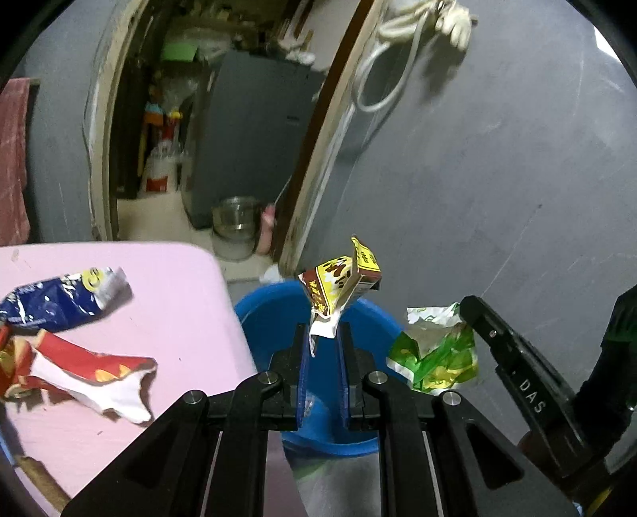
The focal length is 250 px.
nearer of the spot at pixel (x=353, y=395) and the spot at pixel (x=348, y=199): The spot at pixel (x=353, y=395)
distance from camera to the spot at pixel (x=310, y=416): 16.7 in
farther one between the spot at pixel (x=448, y=376) and the spot at pixel (x=131, y=408): The spot at pixel (x=448, y=376)
the spot at pixel (x=348, y=199) distance from the spot at pixel (x=448, y=376): 31.2 in
depth order the spot at pixel (x=179, y=319) vs the spot at pixel (x=225, y=432) - farther: The spot at pixel (x=179, y=319)
direct distance the spot at pixel (x=310, y=416)–the spot at pixel (x=225, y=432): 17.8 in
